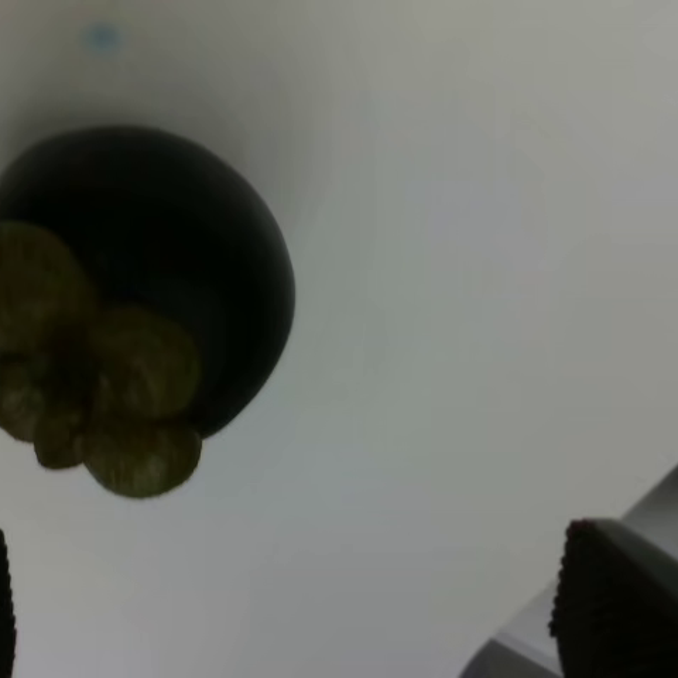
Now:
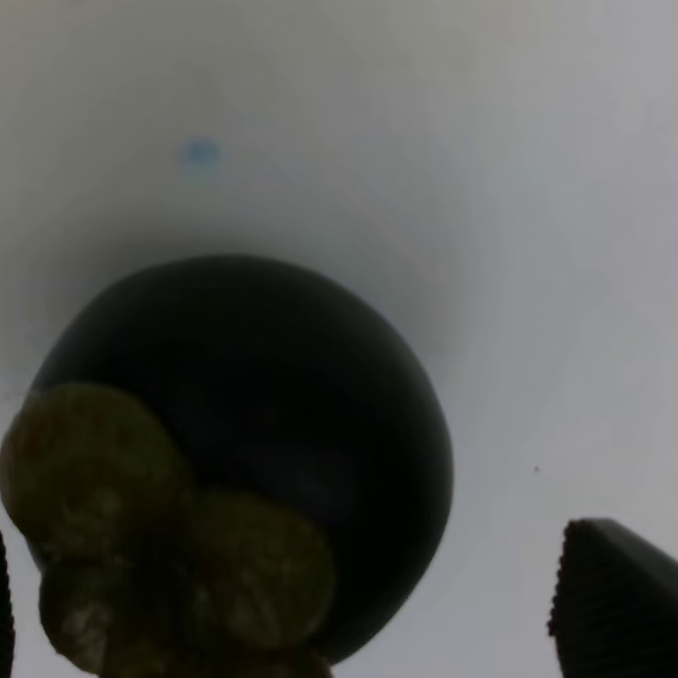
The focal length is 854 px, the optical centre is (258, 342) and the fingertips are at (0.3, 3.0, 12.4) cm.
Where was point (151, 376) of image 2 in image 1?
[69, 220]
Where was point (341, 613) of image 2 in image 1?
[209, 398]
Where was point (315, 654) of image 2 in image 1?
[191, 429]
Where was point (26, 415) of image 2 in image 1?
out of view
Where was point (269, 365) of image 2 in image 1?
[158, 215]
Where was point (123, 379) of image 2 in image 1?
[48, 220]
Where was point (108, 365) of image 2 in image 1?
[31, 209]
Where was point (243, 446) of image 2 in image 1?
[139, 274]
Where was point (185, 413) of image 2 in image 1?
[96, 248]
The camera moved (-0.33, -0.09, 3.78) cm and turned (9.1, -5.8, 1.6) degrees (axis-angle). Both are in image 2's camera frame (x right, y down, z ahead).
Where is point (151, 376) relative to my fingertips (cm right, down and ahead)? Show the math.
In image 1: (69, 220)
Lens distortion: small, but the point shifts too little to triangulate reliably
Depth by eye ≈ 10.8 cm
Right of the camera = (x - centre x) · depth / focal length = (151 - 258) · 10.8 / 854 = -1.4 cm
Down from the camera = (y - centre y) · depth / focal length = (376 - 342) · 10.8 / 854 = 0.4 cm
Offset = (right, down, depth) - fingertips = (-1.4, 0.4, 10.8) - (0.3, 3.0, 12.4) = (-1.7, -2.6, -1.6) cm
Is that point where the fingertips would close? no
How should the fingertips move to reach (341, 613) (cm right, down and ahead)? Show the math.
In image 1: (209, 398)
Lens distortion: small
Corrected for the turn = (209, 398) rotated by (-9.1, 5.8, -1.6) degrees = (299, 537)
Shift in y = 537 - 613 = -76 px
Pixels from centre = 537 - 342 = 195 px
Depth = (focal length · move down - pixels from centre · move ahead) / shift = (854 · (-0.09) - 195 · 3.78) / (-76) = (-76.86 - 737.1) / (-76) = -813.96 / (-76) = 10.7 cm
Right of the camera = (x - centre x) · depth / focal length = (341 - 258) · 10.7 / 854 = 1.0 cm
Down from the camera = (y - centre y) · depth / focal length = (613 - 342) · 10.7 / 854 = 3.4 cm
Offset = (right, down, depth) - fingertips = (1.0, 3.4, 10.7) - (0.3, 3.0, 12.4) = (0.7, 0.4, -1.7) cm
Is that point where the fingertips would close? yes
